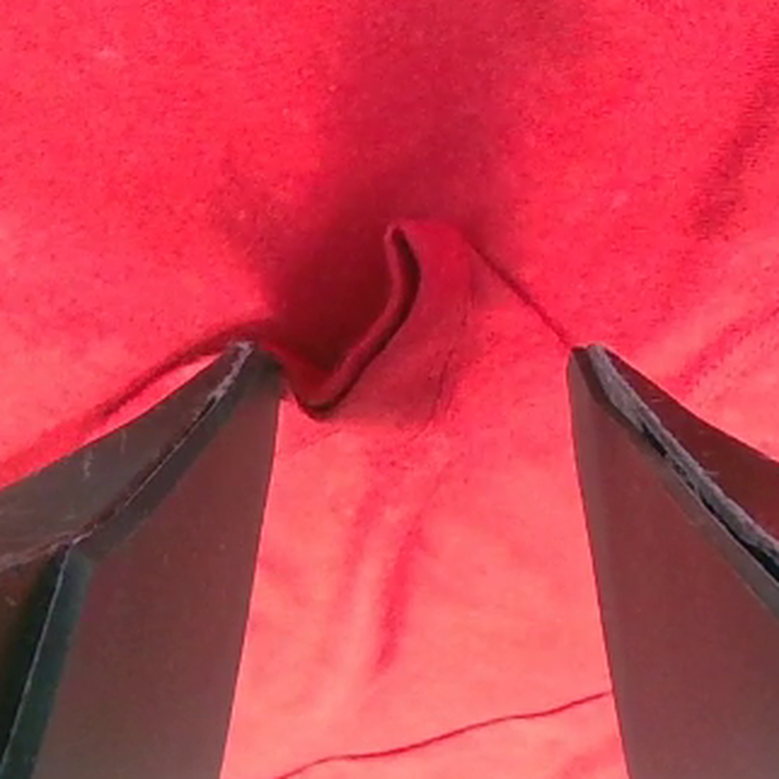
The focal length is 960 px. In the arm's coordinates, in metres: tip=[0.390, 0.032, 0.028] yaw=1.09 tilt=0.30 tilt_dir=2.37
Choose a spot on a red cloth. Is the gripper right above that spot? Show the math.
Red cloth: pixel (426, 22)
Where the gripper would land: (413, 314)
Offset right in the picture ≈ 0.002 m
Offset up in the picture ≈ 0.050 m
Picture right, in the arm's axes = (cos(yaw), sin(yaw)) = (cos(1.09), sin(1.09)) = (0.462, 0.887)
Picture up, in the arm's axes = (-sin(yaw), cos(yaw)) = (-0.887, 0.462)
Move = offset right * picture right + offset up * picture up = 0.002 * (0.462, 0.887) + 0.050 * (-0.887, 0.462) = (-0.043, 0.025) m
Goal = tip + move = (0.390, 0.032) + (-0.043, 0.025) = (0.347, 0.057) m
Distance to move = sqrt((-0.043)^2 + 0.025^2) = 0.050 m
Lined up (within 0.02 m)? 0.050 >= 0.02, so no
